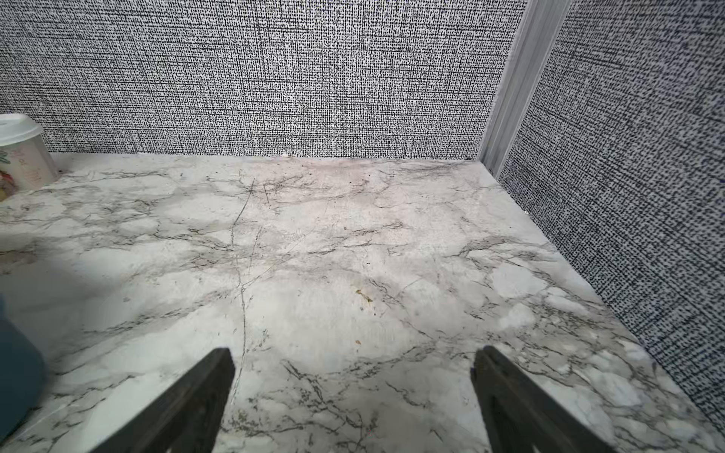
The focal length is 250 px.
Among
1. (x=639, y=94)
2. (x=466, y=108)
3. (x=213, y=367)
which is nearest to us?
(x=213, y=367)

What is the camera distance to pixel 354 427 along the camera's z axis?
0.546ft

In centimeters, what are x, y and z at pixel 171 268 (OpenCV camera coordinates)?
(-18.9, 4.5, 26.4)

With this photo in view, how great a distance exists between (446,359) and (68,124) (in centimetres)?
67.7

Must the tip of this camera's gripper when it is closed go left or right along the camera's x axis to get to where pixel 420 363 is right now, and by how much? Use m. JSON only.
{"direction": "right", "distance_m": 0.051}

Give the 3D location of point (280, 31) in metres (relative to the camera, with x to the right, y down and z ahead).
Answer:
(-0.112, -0.270, 0.388)

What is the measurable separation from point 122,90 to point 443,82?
1.768ft

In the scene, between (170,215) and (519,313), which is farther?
(170,215)

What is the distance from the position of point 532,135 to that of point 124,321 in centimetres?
56.0

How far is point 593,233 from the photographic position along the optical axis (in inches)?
12.41

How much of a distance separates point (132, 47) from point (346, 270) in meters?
0.471

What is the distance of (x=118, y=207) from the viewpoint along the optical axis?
1.112ft

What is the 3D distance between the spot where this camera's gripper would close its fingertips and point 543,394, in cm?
5.8

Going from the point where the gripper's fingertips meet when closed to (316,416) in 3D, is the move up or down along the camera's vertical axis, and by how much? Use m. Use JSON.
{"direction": "down", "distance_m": 0.072}

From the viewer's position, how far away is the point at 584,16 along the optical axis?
0.328 m

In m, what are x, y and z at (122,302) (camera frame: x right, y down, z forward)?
(-0.211, 0.069, 0.231)

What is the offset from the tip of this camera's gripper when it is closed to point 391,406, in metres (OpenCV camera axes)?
(0.025, 0.069, 0.082)

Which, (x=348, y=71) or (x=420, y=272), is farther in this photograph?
(x=348, y=71)

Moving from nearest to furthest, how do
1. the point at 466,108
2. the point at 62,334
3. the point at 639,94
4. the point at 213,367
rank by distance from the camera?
the point at 213,367, the point at 62,334, the point at 639,94, the point at 466,108

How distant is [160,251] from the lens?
28.3 centimetres

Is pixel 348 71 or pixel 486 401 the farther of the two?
pixel 348 71

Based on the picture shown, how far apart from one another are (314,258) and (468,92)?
0.375 meters

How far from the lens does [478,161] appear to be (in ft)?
1.571

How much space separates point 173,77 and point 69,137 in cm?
23.1

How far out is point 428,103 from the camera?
441 mm

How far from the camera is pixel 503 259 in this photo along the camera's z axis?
0.949 ft

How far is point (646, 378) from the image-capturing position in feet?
0.647
